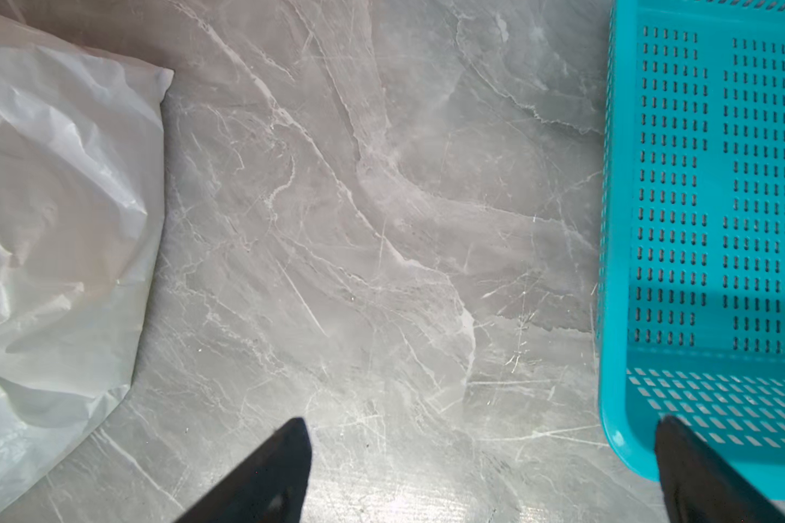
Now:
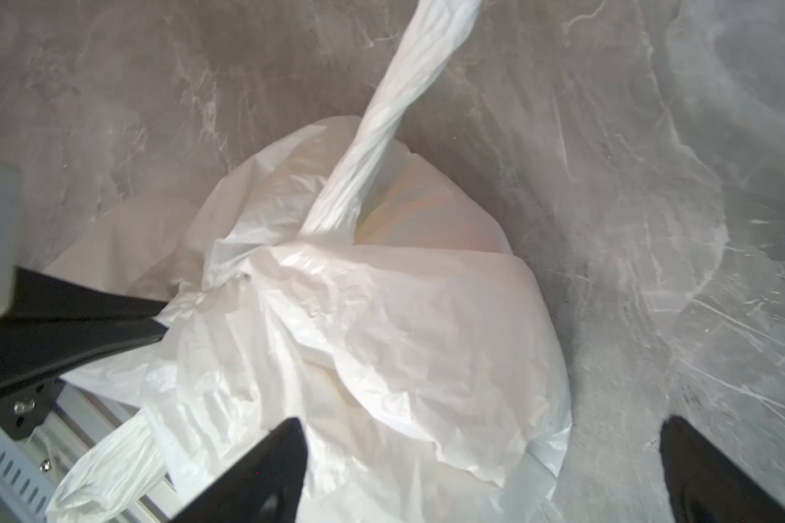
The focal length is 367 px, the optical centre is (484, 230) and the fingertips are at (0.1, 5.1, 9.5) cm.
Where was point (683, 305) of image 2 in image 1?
[462, 392]
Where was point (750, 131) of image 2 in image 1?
[453, 225]
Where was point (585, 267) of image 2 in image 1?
[371, 405]
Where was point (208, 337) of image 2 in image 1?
out of view
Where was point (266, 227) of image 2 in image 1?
out of view
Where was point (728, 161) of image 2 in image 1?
[447, 257]
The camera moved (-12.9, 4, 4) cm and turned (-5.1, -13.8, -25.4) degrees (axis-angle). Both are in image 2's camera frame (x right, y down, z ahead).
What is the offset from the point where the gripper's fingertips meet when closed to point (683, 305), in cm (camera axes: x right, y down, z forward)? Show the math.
In image 1: (462, 392)
Lens distortion: small
Without the rotation = (462, 392) rotated by (5.1, 13.8, 25.4) degrees = (489, 349)
Shift in x = 489 − 683 = -194 px
Pixels from centre = 489 − 484 = 5 px
Depth = (focal length × move right − pixels from centre × move ahead) ÷ shift = (367 × (-12.9) − 5 × 4) ÷ (-194) = (-4734.3 − 20) ÷ (-194) = -4754.3 ÷ (-194) = 24.5 cm
Right of the camera ≈ 13.3 cm
Down from the camera ≈ 4.6 cm
Offset = (right, down, depth) − fingertips = (13.3, 4.6, 24.5) − (0.1, 5.1, 9.5) = (13.2, -0.5, 15.0) cm
If I closed now, would that point be between the fingertips? no
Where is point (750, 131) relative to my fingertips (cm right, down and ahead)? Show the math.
In image 1: (453, 225)
Lens distortion: small
Without the rotation = (453, 225) rotated by (5.1, 13.8, 25.4) degrees = (552, 199)
Shift in x = 552 − 750 = -198 px
Pixels from centre = 552 − 484 = 68 px
Depth = (focal length × move right − pixels from centre × move ahead) ÷ shift = (367 × (-12.9) − 68 × 4) ÷ (-198) = (-4734.3 − 272) ÷ (-198) = -5006.3 ÷ (-198) = 25.3 cm
Right of the camera ≈ 18.4 cm
Down from the camera ≈ -6.4 cm
Offset = (right, down, depth) − fingertips = (18.4, -6.4, 25.3) − (0.1, 5.1, 9.5) = (18.3, -11.5, 15.8) cm
If I closed now, would that point be between the fingertips? no
